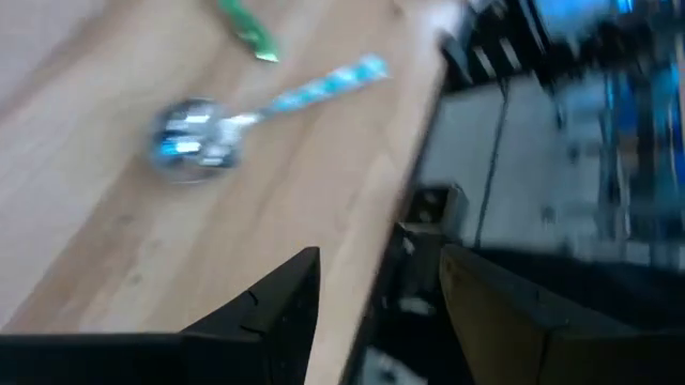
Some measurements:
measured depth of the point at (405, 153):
32.1 cm.
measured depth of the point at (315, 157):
24.2 cm.
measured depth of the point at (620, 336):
4.5 cm.
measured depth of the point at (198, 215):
18.2 cm.
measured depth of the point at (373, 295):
27.5 cm.
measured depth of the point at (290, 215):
22.5 cm.
